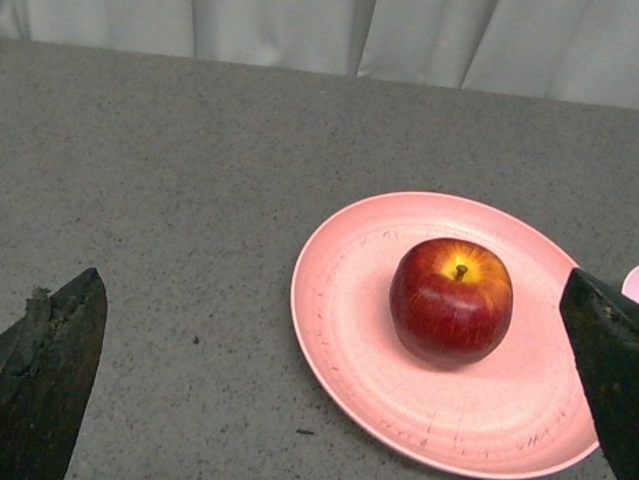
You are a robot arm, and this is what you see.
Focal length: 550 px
If every pixel's y were replaced by height minus y, which side would the apple land on, left or right?
Answer:
right
Suppose the apple gets nudged to the right in the picture; would it end up more centred?
Answer:
no
